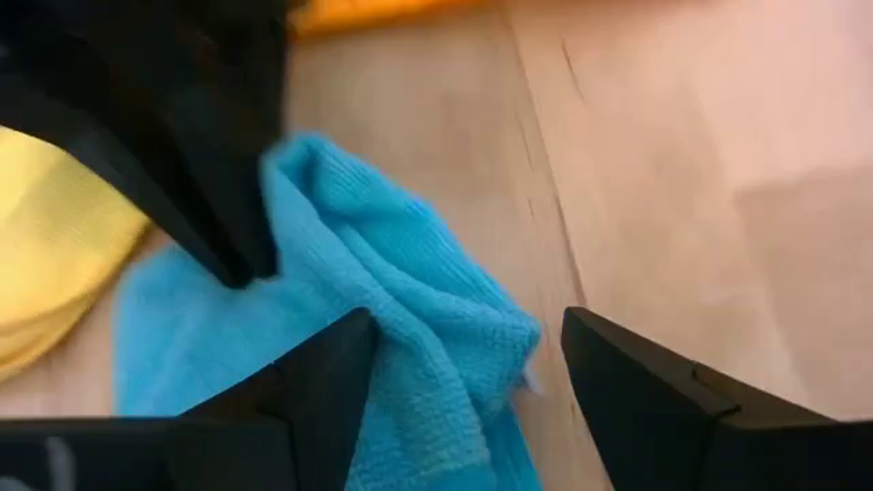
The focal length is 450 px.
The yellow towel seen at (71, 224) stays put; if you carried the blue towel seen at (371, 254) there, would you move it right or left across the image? Left.
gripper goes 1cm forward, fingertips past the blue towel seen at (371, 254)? No.
